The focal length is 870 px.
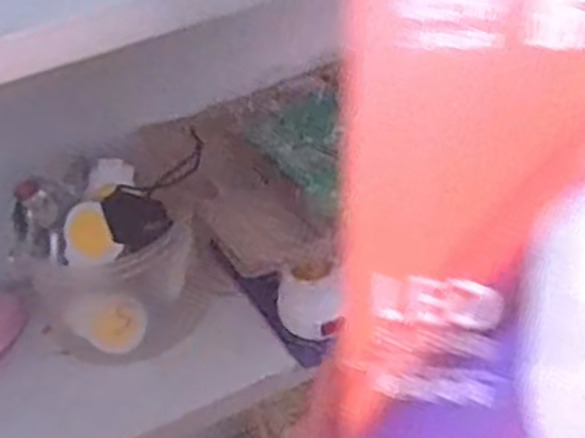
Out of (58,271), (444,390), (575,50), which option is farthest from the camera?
(58,271)

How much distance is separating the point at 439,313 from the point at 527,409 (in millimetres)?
35

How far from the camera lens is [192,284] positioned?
597 mm

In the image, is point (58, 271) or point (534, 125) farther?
point (58, 271)

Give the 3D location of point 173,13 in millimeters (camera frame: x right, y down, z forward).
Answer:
(-56, -97, 419)

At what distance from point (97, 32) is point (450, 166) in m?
0.235

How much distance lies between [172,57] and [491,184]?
47.9 centimetres

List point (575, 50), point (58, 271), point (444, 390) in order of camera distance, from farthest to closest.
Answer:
point (58, 271) > point (444, 390) > point (575, 50)

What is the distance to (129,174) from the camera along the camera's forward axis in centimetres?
61.6

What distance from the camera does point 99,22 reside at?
1.328 feet

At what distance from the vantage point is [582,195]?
0.216m

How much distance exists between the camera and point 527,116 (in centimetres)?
21.6

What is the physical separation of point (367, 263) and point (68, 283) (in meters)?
0.379

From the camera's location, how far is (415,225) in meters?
0.229

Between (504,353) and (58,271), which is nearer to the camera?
(504,353)

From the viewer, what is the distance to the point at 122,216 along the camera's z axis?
548 mm

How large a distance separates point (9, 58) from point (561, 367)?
0.276 meters

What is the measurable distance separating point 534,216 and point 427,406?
60 mm

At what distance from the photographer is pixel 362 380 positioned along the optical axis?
0.780 ft

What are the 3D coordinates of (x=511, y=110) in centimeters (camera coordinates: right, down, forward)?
(5.5, -2.7, 21.7)

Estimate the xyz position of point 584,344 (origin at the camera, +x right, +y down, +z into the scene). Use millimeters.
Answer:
(76, 33, 221)

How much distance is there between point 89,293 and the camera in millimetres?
567
